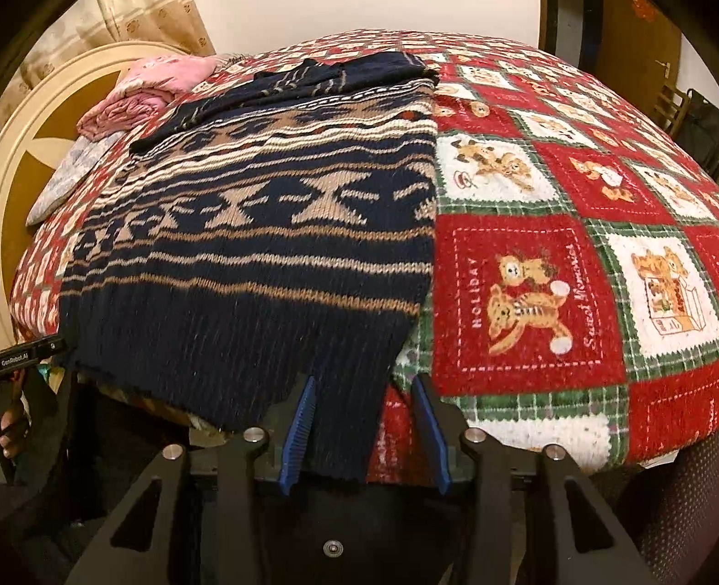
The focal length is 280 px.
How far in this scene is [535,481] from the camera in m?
0.057

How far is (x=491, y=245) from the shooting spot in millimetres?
133

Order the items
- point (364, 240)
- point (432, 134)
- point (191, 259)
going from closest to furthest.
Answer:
point (364, 240)
point (191, 259)
point (432, 134)

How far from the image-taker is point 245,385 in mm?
125

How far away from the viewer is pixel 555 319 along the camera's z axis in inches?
4.19

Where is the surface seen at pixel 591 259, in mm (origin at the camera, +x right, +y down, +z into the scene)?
(125, -20, 114)

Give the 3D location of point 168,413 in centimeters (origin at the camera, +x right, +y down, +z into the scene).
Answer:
(-12.9, 7.9, 14.4)

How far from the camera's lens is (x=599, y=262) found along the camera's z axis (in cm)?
11.1

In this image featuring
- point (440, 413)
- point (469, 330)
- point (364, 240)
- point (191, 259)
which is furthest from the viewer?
point (191, 259)

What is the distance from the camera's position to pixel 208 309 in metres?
0.143

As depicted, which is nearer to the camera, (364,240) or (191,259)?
(364,240)

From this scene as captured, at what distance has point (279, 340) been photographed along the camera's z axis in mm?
128

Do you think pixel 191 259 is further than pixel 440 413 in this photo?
Yes

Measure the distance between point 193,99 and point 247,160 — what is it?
2.187 feet

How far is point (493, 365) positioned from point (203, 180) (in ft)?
0.849

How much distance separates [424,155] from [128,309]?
23.8 centimetres

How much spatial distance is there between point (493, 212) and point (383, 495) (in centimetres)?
15.4

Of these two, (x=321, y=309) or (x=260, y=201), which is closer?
(x=321, y=309)

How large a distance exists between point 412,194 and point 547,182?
98 millimetres

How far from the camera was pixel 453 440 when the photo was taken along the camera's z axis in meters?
0.072

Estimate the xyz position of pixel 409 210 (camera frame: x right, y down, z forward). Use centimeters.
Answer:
(2.7, -4.4, 14.5)

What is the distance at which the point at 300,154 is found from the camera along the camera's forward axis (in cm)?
20.0

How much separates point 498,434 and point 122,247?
30.7cm
